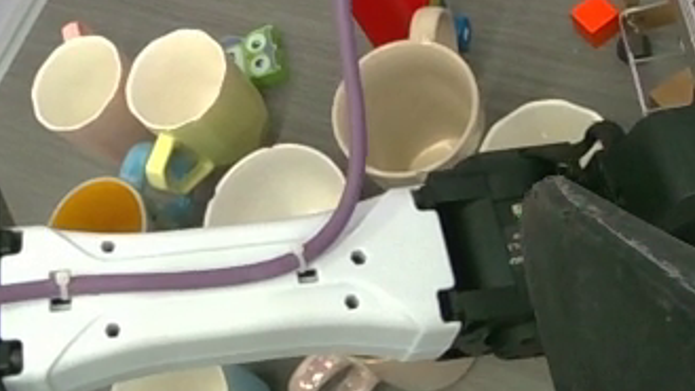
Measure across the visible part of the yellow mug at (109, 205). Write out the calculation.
Physical size ≈ 6.1 cm
Opposite edges: (58, 205), (142, 205)
Size in the image = 142 - 58 = 84 px
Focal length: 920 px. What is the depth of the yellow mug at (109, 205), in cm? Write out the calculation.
Distance = focal length * physical size / size in the image = 920 * 6.1 / 84 = 66.8 cm
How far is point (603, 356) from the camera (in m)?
0.114
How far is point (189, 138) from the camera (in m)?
0.674
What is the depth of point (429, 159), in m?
0.662
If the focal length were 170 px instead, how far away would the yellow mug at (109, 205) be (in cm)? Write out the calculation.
Distance = focal length * physical size / size in the image = 170 * 6.1 / 84 = 12.3 cm
